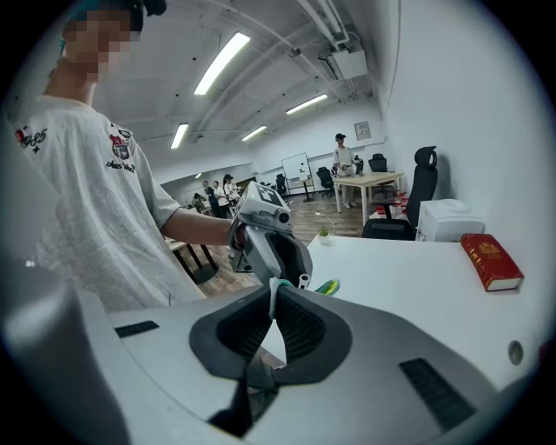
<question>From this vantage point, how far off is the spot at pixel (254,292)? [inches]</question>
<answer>about 3.7 in</answer>
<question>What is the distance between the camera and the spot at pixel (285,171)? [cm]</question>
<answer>about 570.9 cm</answer>
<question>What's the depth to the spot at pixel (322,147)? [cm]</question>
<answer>about 441.4 cm</answer>
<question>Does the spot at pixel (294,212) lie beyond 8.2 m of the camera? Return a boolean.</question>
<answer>false</answer>
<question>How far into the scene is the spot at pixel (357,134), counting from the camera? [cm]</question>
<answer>about 356.7 cm</answer>
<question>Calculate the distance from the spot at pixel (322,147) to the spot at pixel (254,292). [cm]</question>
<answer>about 545.7 cm</answer>
